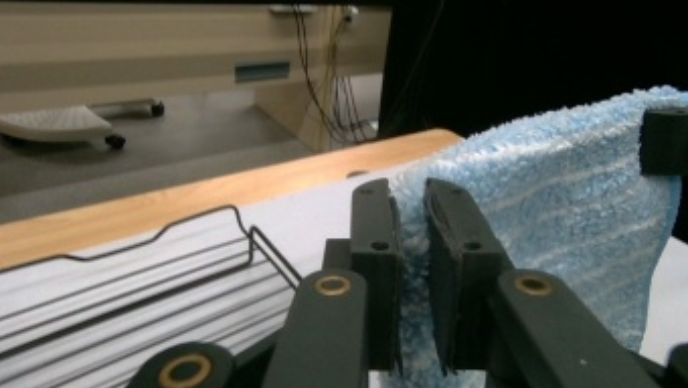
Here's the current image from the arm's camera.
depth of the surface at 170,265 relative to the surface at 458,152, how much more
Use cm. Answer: 27.4 centimetres.
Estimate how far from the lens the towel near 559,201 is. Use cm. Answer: 13.9 centimetres.
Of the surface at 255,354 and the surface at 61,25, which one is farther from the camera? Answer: The surface at 61,25.
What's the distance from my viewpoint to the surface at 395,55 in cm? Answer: 154.6 centimetres.
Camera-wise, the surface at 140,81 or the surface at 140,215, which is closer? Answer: The surface at 140,215.
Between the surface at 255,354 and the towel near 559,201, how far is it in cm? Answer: 11.1 centimetres.
